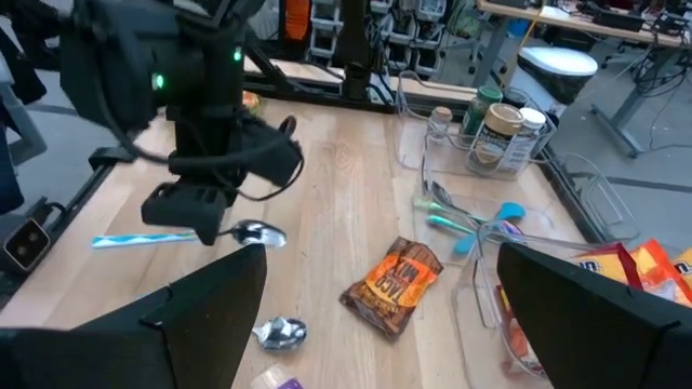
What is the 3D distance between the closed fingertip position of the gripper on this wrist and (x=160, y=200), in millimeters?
205

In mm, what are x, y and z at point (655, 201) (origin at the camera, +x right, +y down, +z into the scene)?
(1894, 28, 2123)

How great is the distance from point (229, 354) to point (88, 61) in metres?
0.211

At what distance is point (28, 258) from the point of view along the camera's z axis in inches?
14.31

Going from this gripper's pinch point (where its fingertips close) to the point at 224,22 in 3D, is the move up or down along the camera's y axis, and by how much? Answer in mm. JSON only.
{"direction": "up", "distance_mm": 144}

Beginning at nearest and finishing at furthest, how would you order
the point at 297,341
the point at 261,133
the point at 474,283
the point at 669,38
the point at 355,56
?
the point at 261,133 → the point at 297,341 → the point at 474,283 → the point at 355,56 → the point at 669,38

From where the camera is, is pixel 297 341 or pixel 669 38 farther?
pixel 669 38

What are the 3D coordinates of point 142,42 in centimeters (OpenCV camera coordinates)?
(-12.2, -9.1, 20.5)

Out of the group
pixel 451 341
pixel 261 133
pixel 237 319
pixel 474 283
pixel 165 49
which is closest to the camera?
pixel 237 319

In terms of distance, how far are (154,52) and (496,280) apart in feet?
1.453

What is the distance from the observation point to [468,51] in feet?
11.636

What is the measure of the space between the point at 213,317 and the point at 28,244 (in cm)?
42.3

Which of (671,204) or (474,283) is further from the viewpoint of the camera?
(671,204)

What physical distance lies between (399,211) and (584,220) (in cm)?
30.0

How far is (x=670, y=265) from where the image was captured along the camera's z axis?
0.360 meters

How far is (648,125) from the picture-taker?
9.402 ft

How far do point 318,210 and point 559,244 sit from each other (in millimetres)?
313

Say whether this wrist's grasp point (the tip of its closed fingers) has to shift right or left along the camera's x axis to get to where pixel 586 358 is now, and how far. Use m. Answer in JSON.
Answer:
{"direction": "right", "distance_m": 0.039}

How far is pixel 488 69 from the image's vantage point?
2534mm

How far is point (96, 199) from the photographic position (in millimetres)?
458

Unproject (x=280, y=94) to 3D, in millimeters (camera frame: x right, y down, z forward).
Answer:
(-136, -208, 708)

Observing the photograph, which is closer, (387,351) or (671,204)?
(387,351)

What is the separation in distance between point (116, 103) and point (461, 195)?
493 mm

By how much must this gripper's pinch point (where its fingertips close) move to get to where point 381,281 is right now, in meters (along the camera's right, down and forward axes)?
(0.029, 0.080, 0.300)

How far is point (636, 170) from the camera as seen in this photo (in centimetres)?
235.8

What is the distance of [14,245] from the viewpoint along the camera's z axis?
349 millimetres

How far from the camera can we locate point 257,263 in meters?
0.098
